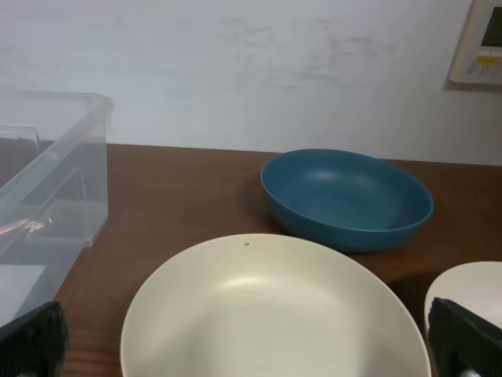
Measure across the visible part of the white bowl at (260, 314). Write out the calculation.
Actual size ~ 20.5 cm
Edge pixels: (127, 312), (407, 312)
Size in pixels = 407 - 127 = 280 px
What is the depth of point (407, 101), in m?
0.588
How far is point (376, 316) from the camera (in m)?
0.286
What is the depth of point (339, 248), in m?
0.381
